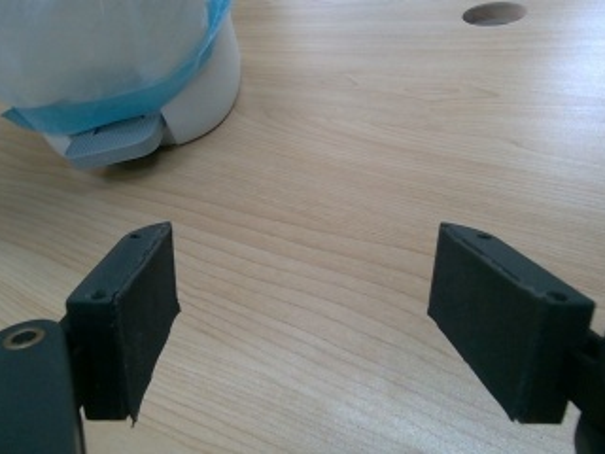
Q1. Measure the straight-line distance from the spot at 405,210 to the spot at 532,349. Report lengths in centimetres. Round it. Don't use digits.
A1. Fifteen centimetres

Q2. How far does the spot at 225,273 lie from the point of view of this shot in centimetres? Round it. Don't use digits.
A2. Twenty-one centimetres

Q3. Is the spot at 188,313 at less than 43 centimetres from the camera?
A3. Yep

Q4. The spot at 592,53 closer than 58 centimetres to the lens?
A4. Yep

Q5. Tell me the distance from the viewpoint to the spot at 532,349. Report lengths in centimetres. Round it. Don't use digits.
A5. Seven centimetres

